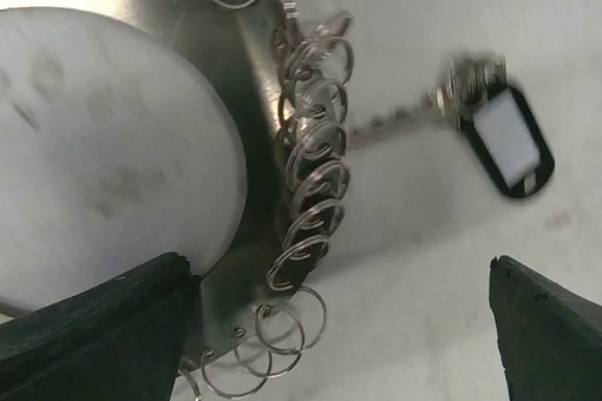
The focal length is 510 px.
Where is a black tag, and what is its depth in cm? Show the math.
Position in the image: (502, 131)
Edges: (480, 159), (537, 124)
Size in the image = √((537 − 480)² + (159 − 124)²) = 67 px
Physical size ≈ 2.2 cm
Depth = focal length × physical size / size in the image = 510 × 2.2 / 67 = 16.7 cm
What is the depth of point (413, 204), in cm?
16.7
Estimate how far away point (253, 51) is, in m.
0.133
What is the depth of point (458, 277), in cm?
18.6
